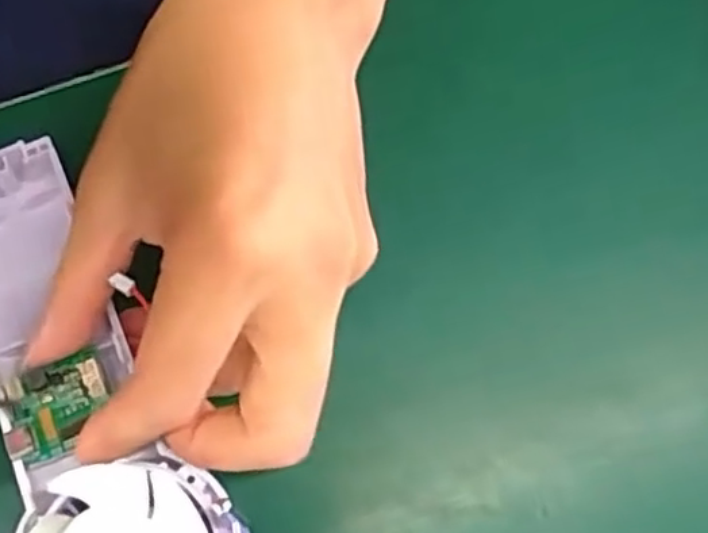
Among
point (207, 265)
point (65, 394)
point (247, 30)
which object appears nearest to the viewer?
point (207, 265)

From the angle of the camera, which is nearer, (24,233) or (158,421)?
(158,421)

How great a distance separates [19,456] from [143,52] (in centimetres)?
11.8

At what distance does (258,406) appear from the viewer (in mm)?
197

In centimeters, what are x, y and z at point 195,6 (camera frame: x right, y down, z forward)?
(-4.2, -6.9, 21.4)

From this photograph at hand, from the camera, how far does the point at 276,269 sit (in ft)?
0.600

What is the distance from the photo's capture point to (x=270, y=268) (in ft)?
0.597

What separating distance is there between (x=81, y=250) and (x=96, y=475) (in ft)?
0.204

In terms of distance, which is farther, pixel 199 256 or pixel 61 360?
pixel 61 360

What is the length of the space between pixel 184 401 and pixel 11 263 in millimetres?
112

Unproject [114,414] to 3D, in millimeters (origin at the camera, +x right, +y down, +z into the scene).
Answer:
(-62, 38, 200)

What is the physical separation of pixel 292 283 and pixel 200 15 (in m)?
0.079

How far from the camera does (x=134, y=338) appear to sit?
0.236 metres

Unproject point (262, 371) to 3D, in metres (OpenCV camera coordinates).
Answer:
(-0.023, 0.026, 0.195)

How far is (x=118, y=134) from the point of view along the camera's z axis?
0.676 feet

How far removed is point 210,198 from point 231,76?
1.33 inches

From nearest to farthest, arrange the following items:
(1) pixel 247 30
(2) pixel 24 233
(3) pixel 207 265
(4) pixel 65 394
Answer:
(3) pixel 207 265
(1) pixel 247 30
(4) pixel 65 394
(2) pixel 24 233

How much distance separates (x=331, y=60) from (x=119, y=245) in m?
0.076

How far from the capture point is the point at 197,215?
18.2 cm

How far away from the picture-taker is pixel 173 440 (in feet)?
0.703

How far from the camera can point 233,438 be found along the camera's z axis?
0.662 feet

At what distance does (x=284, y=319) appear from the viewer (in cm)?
19.0

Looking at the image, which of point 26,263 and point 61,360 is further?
point 26,263
